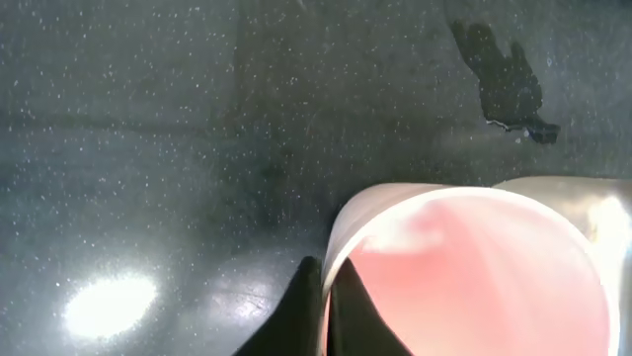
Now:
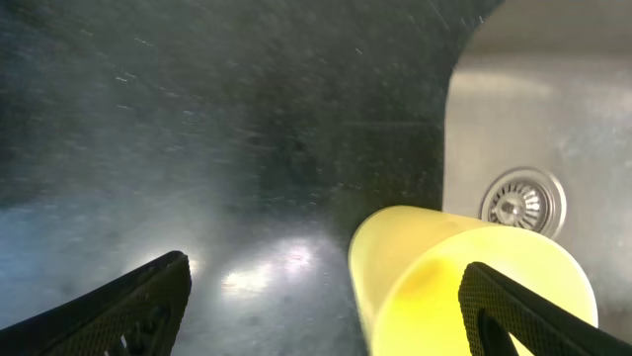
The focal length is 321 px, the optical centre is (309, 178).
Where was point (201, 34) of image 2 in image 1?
[167, 232]
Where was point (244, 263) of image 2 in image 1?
out of view
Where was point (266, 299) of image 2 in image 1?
out of view
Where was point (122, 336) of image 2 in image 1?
on the gripper
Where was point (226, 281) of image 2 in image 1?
out of view
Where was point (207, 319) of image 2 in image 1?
out of view
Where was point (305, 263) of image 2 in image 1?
out of view
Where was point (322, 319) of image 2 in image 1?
out of view
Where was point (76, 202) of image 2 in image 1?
out of view
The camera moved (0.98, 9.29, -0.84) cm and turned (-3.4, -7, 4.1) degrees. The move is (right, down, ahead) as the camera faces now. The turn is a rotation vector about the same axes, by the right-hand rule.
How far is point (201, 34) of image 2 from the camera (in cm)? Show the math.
In image 1: (167, 232)
Lens distortion: small
Without the rotation = (167, 232) rotated by (3.4, 7, -4.1) degrees = (216, 219)
Disparity in y = 219 - 34 = 185 px
Pixels from centre = 219 - 178 = 41 px
Depth = (focal length × move down - pixels from centre × move ahead) / disparity = (321 × 9.29 - 41 × (-0.84)) / 185 = (2982.09 - (-34.44)) / 185 = 3016.53 / 185 = 16.3 cm
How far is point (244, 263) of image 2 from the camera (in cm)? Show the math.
In image 1: out of view, so can't triangulate
Estimated depth ≈ 17.6 cm
